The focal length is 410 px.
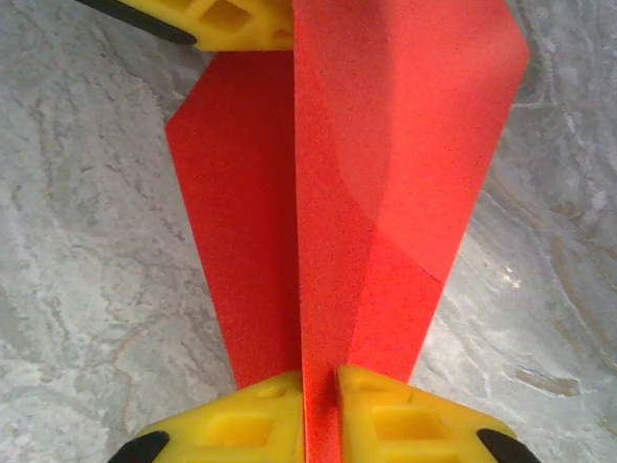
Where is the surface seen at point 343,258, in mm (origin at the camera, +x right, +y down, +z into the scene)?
(10, 8, 115)

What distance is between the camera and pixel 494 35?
15.2 cm

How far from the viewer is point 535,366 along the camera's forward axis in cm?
13.0

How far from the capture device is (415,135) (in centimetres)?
13.1

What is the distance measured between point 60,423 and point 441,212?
12.2 cm

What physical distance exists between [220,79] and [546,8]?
0.140 metres

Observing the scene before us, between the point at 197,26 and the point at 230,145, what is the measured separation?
0.034m

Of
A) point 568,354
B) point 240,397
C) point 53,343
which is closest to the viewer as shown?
point 240,397

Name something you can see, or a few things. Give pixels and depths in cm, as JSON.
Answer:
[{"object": "paper", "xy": [402, 140], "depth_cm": 12.9}]

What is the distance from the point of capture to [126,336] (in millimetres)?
108

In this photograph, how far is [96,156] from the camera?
0.383 feet

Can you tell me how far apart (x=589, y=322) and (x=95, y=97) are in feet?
0.578

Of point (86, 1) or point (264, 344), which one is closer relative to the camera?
point (86, 1)

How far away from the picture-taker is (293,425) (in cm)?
6.6

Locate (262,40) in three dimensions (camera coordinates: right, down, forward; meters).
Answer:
(-0.011, -0.048, 0.102)

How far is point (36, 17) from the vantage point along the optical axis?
12.2 centimetres

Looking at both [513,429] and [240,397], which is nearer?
[240,397]

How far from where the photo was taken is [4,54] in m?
0.118
